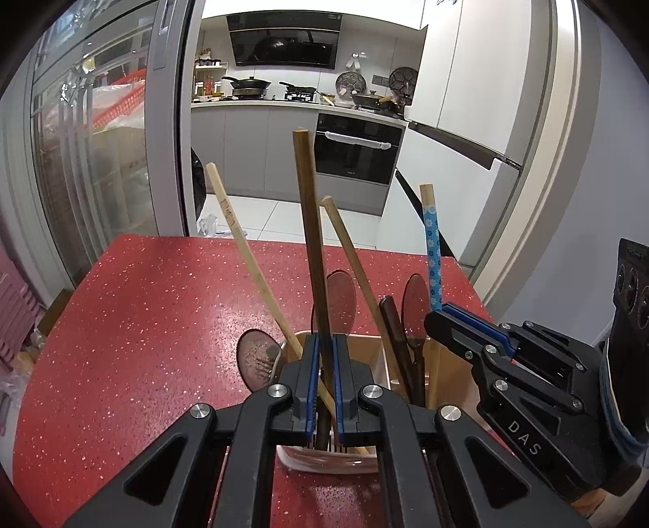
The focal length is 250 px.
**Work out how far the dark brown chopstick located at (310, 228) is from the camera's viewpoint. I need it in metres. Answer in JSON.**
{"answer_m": 0.093}

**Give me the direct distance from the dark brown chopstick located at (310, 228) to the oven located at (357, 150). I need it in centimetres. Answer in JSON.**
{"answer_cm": 176.0}

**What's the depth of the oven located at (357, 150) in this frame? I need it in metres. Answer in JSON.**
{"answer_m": 1.602}

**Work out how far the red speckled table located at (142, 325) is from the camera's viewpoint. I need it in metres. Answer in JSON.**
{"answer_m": 0.270}

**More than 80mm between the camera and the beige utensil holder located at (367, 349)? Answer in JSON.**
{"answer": true}

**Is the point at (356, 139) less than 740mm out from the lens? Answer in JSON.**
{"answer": false}

